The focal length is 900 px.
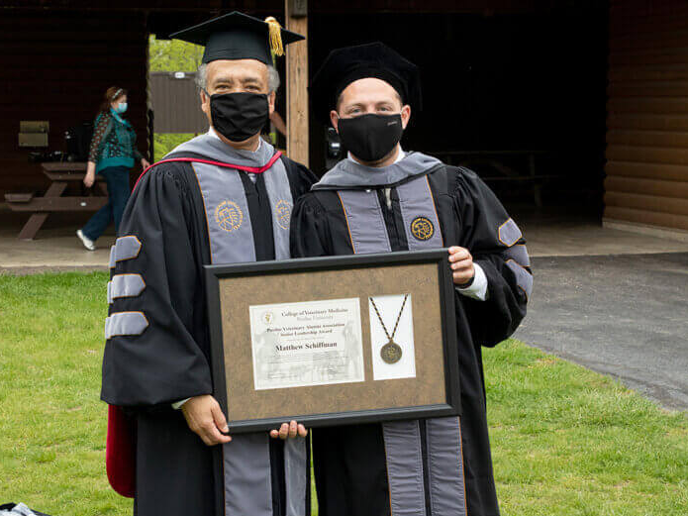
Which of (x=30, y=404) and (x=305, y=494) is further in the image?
(x=30, y=404)

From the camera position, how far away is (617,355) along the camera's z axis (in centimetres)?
609

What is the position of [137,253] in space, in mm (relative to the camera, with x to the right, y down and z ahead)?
(-541, -13, 2343)

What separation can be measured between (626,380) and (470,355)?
10.9 ft

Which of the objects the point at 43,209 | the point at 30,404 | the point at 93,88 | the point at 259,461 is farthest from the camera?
the point at 93,88

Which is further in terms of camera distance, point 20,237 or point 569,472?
point 20,237

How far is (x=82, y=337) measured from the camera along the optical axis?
641 cm

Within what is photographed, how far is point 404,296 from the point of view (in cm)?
229

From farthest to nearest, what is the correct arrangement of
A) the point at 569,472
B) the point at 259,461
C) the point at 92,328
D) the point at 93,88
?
the point at 93,88
the point at 92,328
the point at 569,472
the point at 259,461

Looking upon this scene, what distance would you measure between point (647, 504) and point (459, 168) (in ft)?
6.66

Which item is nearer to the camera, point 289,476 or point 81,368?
point 289,476

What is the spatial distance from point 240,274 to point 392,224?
49cm

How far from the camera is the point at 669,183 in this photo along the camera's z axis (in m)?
11.1

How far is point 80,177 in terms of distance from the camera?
10498 millimetres

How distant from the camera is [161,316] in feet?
7.56

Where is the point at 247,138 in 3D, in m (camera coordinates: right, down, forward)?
(-0.27, -0.34, 2.55)

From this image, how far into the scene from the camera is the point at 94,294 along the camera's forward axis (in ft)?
25.2

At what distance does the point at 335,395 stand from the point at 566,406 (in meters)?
3.03

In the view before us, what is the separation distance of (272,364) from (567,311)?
17.9 ft

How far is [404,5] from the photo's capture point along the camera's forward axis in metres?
10.5

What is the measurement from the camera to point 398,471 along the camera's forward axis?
2435 mm

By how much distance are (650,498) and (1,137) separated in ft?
41.5

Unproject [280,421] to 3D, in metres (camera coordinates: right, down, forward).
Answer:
(-0.16, 0.41, 2.26)
